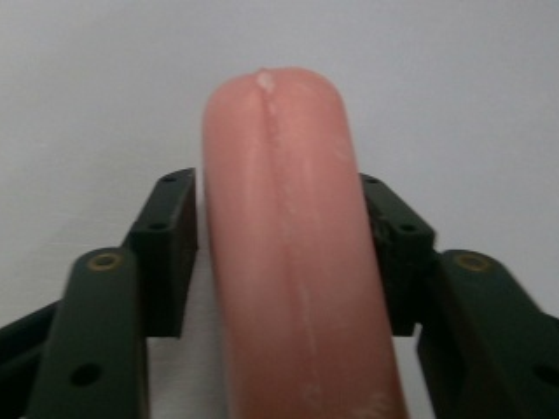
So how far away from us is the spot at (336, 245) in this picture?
6.8 centimeters.
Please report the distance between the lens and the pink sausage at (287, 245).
6.7 centimeters.
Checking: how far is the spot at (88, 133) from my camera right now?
11.9 centimeters.
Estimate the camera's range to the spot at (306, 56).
13.9 centimeters.
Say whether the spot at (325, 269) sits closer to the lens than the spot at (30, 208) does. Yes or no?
Yes.
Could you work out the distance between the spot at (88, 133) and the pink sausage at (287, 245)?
8.9 centimeters.
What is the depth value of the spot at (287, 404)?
6.2 centimeters.
